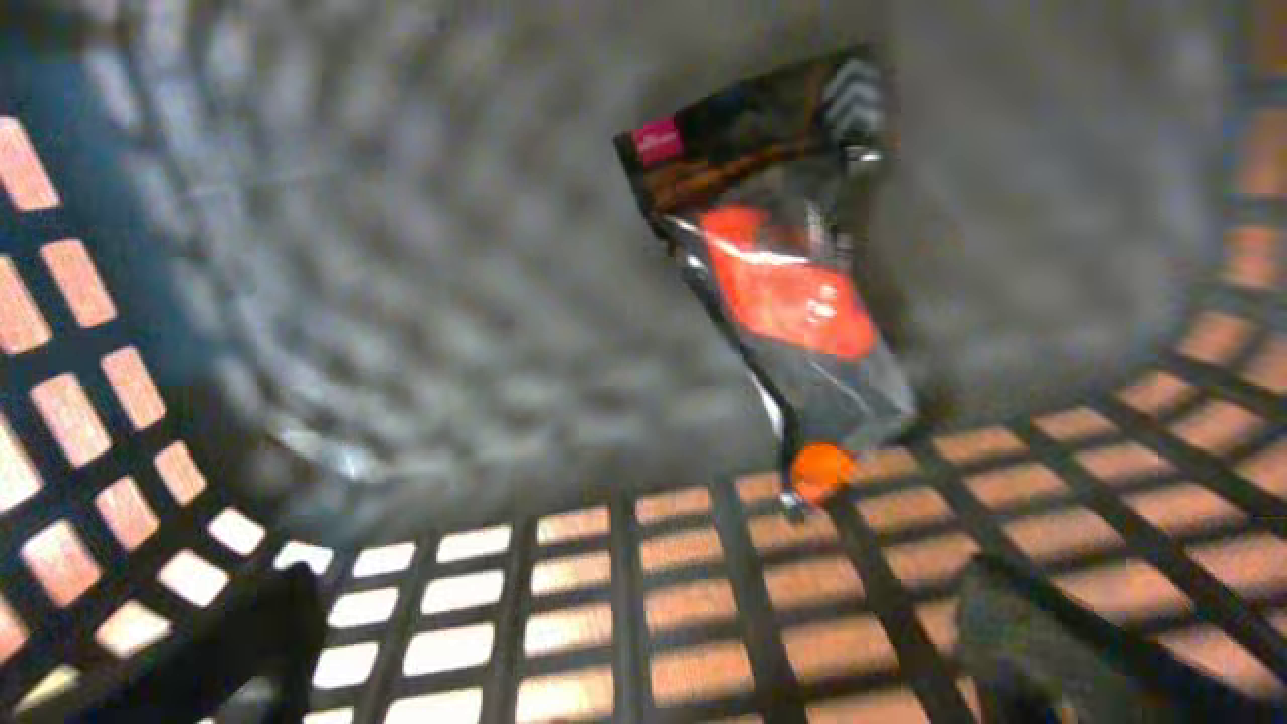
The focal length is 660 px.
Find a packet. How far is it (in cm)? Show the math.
Position in the image: (745, 163)
Edge pixels: (735, 84), (888, 439)
Size in the image = sqrt((888 - 735)^2 + (439 - 84)^2) = 387 px
Physical size ≈ 11.9 cm
Depth = focal length * physical size / size in the image = 660 * 11.9 / 387 = 20.3 cm
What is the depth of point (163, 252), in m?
0.209
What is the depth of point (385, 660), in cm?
18.1
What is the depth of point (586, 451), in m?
0.243
